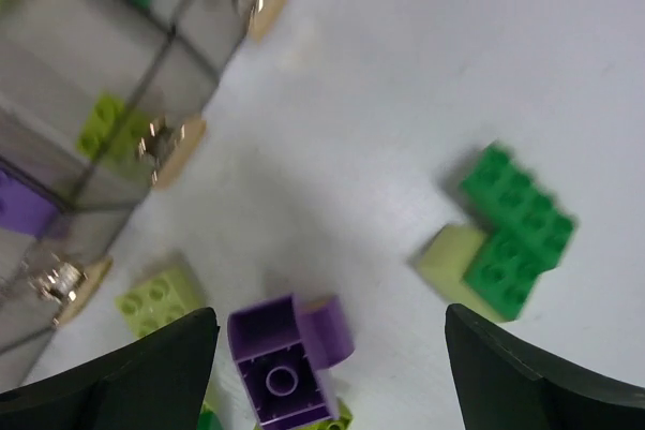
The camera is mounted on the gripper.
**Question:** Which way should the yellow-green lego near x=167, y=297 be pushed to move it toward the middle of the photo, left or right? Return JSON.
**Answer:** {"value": "right"}

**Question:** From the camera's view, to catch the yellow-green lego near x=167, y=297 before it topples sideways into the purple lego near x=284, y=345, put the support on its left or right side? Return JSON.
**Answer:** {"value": "right"}

